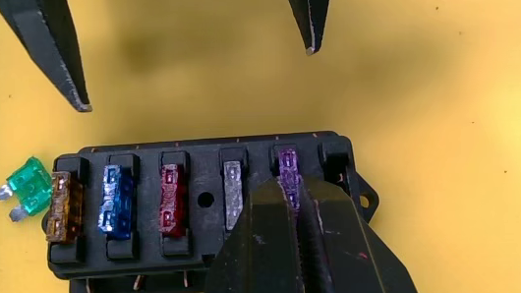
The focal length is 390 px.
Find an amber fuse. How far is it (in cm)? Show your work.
Position in the image: (61, 206)
Edges: (61, 243), (69, 172)
Size in the image = sqrt((69 - 61)^2 + (243 - 172)^2) = 71 px
Real size: about 1.9 cm
Depth = focal length * real size / size in the image = 390 * 1.9 / 71 = 10.4 cm
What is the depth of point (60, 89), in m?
0.11
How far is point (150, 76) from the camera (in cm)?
14.8
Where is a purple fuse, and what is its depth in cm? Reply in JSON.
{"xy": [285, 167], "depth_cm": 10.8}
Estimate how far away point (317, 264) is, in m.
0.07
